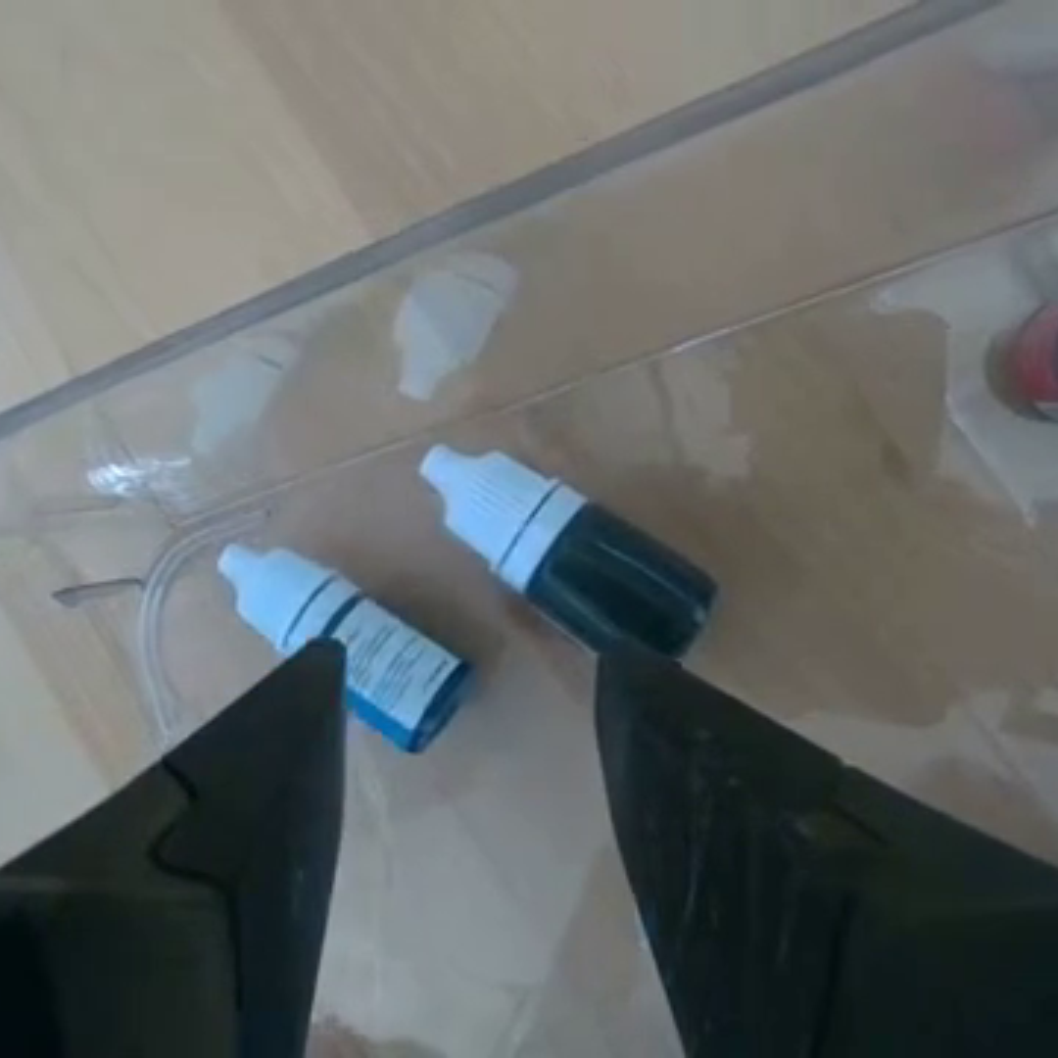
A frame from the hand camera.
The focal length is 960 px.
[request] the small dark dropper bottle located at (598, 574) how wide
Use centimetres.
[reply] I'd estimate 1.7 cm.
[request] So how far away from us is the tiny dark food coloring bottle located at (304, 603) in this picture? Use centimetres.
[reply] It's about 15.7 cm away.
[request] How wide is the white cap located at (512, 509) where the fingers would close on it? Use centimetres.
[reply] 1.5 cm, roughly.
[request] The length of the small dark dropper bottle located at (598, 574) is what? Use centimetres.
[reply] It's 5.0 cm long.
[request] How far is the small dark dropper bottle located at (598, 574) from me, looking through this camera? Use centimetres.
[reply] Roughly 13.7 cm.
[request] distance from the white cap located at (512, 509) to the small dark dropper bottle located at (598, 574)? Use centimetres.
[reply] I'd say 1.6 cm.
